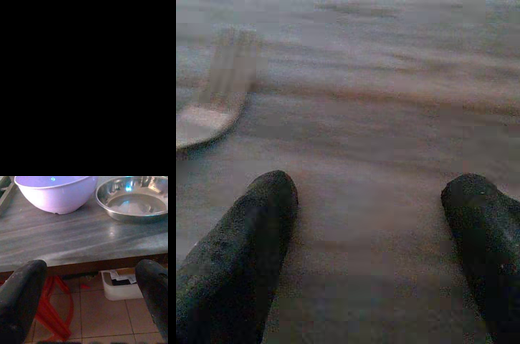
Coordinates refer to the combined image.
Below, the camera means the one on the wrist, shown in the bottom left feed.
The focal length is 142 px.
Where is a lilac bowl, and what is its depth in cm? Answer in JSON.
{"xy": [57, 192], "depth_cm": 19.2}
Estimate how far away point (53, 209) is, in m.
0.223
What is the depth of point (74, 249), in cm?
19.3
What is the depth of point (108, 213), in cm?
21.3
